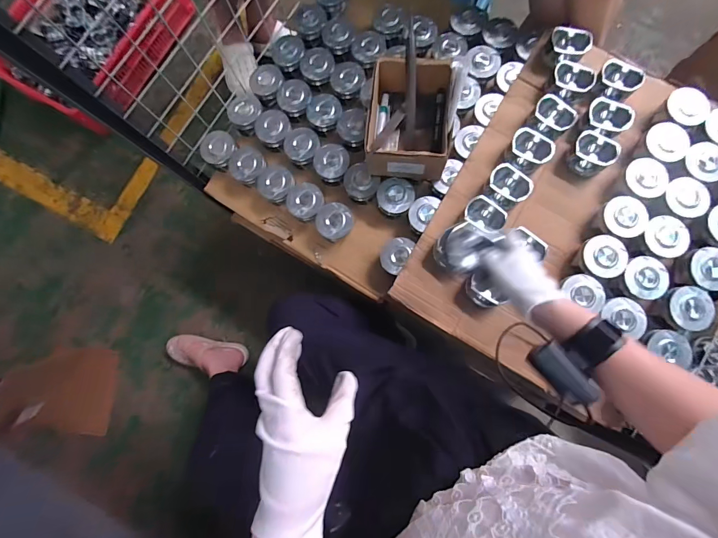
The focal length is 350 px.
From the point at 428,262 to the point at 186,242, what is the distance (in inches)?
33.70

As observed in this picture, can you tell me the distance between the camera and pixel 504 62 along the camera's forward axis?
0.735 metres

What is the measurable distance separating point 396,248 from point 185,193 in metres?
0.823

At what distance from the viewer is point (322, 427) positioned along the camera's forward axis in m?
0.310

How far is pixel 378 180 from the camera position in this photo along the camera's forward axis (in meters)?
0.701

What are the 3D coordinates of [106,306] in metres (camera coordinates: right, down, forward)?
(-0.813, 0.120, 1.112)

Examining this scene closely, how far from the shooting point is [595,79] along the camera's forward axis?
0.655 metres

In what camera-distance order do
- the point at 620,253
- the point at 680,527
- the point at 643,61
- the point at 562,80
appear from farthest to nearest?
the point at 643,61 → the point at 562,80 → the point at 620,253 → the point at 680,527

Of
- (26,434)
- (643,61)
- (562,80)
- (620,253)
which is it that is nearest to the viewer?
(620,253)

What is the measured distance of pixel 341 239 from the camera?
74.0cm

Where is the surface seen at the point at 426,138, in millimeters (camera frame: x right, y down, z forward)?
(138, -269, 712)

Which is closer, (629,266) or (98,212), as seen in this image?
(629,266)

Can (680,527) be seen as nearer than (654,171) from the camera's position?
Yes

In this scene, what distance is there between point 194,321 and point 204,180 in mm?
518

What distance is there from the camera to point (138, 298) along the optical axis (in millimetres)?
1124

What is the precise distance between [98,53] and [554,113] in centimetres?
135.0

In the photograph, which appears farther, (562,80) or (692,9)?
(692,9)

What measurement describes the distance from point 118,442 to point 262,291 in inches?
23.41

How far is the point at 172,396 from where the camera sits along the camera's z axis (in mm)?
1067

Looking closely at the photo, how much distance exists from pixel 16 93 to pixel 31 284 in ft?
2.032

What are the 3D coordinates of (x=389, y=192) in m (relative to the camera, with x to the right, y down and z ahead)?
(0.062, -0.153, 0.693)

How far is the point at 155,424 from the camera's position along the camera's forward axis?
3.415ft

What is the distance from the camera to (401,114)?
0.666 m
